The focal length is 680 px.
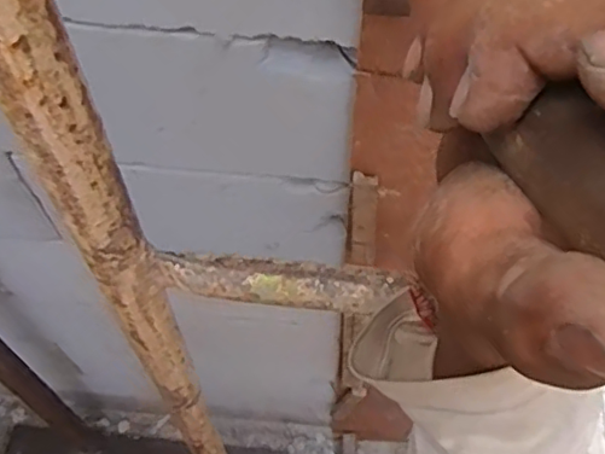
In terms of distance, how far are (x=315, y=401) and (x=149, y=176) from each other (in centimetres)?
83.8

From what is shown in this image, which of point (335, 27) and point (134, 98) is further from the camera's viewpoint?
point (134, 98)

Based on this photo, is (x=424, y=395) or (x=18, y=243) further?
(x=18, y=243)

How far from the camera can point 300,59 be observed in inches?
24.05

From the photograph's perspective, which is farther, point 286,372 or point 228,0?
point 286,372

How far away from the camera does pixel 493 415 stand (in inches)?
9.46

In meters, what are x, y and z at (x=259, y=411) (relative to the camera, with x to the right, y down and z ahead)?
(-0.091, 0.392, 1.472)

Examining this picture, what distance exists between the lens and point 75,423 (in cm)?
160.4

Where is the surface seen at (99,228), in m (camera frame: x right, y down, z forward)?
(-0.073, 0.001, 0.254)

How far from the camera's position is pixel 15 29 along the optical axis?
0.569 feet

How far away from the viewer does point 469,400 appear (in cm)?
23.7

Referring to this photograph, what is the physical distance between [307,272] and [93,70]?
0.432m

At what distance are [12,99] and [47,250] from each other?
91.3 cm

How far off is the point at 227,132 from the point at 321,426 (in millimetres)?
1020

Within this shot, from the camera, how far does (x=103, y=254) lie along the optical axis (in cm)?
26.8

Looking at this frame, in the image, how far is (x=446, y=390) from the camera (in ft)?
0.772

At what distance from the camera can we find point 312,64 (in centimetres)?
61.6

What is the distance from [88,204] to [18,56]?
7.1 cm

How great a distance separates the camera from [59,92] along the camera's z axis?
0.197 metres

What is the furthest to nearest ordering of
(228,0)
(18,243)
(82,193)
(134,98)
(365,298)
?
(18,243), (134,98), (228,0), (365,298), (82,193)

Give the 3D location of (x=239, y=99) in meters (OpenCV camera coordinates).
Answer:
(-0.059, -0.122, 0.658)

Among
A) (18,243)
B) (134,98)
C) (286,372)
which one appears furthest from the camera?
(286,372)

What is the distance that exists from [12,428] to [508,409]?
1.589m
